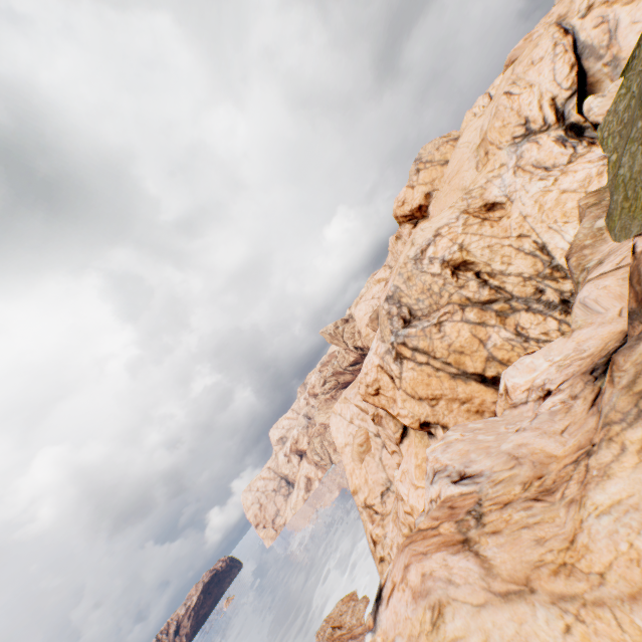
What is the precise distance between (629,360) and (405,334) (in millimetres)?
19363

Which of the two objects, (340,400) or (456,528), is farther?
(340,400)

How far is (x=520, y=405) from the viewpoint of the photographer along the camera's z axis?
53.4 feet

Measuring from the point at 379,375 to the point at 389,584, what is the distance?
77.0 feet

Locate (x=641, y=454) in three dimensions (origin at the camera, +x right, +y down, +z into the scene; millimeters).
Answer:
(7715, 3202, 7674)

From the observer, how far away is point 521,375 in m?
17.4

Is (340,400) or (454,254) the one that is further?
(340,400)

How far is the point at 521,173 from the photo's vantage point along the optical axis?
26.8 m

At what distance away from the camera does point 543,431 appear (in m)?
11.9

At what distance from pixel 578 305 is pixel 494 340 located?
9.05 m

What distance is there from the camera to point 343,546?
219 feet

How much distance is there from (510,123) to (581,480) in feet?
97.0

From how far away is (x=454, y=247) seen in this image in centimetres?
2660

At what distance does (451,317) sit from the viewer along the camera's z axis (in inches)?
1020

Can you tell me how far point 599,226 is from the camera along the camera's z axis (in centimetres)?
1899

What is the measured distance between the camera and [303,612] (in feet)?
196

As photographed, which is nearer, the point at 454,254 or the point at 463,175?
the point at 454,254

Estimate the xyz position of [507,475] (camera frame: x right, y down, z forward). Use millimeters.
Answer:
(6559, 5388, 11167)

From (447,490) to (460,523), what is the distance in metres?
2.57

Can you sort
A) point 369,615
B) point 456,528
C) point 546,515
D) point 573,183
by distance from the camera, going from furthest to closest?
point 369,615, point 573,183, point 456,528, point 546,515

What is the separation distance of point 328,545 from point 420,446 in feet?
194

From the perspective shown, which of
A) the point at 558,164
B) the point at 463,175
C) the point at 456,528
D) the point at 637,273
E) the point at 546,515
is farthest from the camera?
the point at 463,175

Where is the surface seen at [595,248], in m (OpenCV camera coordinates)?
(15.74, -4.13, 18.30)
